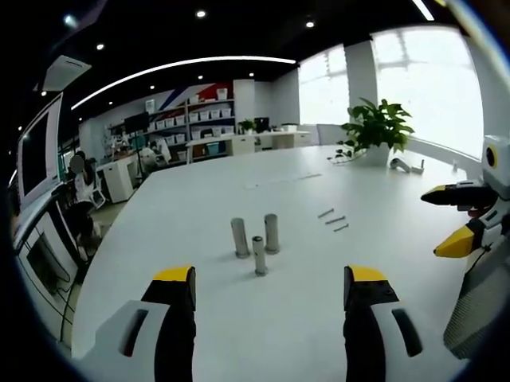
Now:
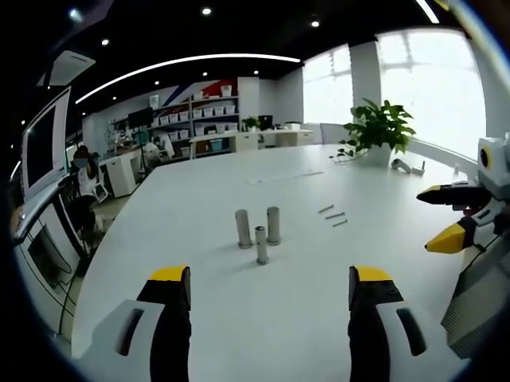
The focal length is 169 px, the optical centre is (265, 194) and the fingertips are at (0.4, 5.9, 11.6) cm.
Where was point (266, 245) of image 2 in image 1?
[264, 254]
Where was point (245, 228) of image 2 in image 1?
[241, 236]
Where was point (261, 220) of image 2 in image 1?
[259, 229]
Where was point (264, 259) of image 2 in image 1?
[262, 270]
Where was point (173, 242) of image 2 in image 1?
[169, 249]
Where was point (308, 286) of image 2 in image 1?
[309, 296]
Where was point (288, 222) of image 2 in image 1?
[287, 228]
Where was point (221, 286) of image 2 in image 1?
[219, 298]
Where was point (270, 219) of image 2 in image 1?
[268, 227]
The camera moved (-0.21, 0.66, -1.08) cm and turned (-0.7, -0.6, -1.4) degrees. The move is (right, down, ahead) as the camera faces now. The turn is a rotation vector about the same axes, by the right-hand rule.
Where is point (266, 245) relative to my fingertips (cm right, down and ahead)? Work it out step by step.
In image 1: (264, 254)
Lens distortion: small
Corrected for the turn = (264, 254) rotated by (0.7, 0.6, 1.4) degrees = (264, 252)
Parallax in y = 252 - 245 = 7 px, too small to triangulate
Estimated depth ≈ 22.6 cm
Right of the camera ≈ 0.1 cm
Down from the camera ≈ 7.0 cm
Offset = (right, down, depth) - fingertips = (0.1, 7.0, 22.6) - (0.4, 5.9, 11.6) = (-0.3, 1.1, 11.0) cm
If I closed now, would that point be between the fingertips? no
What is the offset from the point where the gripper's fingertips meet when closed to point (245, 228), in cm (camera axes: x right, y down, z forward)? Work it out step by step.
In image 1: (241, 236)
Lens distortion: small
Corrected for the turn = (241, 236) rotated by (0.7, 0.6, 1.4) degrees = (242, 233)
Parallax in y = 233 - 228 = 5 px, too small to triangulate
Estimated depth ≈ 25.6 cm
Right of the camera ≈ -3.2 cm
Down from the camera ≈ 5.1 cm
Offset = (right, down, depth) - fingertips = (-3.2, 5.1, 25.6) - (0.4, 5.9, 11.6) = (-3.6, -0.8, 14.0) cm
If I closed now, would that point be between the fingertips? no
